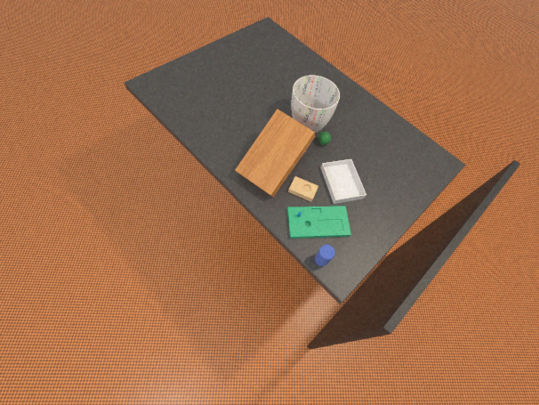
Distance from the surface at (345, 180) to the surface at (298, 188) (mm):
163
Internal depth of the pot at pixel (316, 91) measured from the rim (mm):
123
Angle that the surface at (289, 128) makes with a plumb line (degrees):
64
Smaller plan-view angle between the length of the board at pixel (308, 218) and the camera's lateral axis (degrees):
3
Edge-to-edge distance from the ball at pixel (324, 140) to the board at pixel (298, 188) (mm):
159
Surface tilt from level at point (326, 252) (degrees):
1
